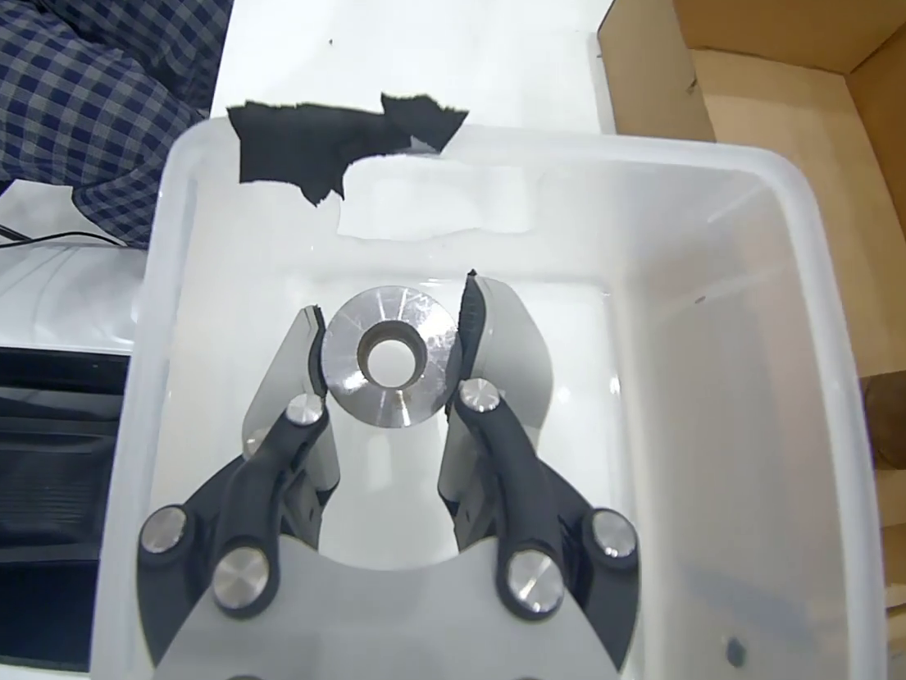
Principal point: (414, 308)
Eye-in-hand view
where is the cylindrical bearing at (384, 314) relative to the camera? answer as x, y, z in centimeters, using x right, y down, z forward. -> (-0.6, 0.1, 11.0)
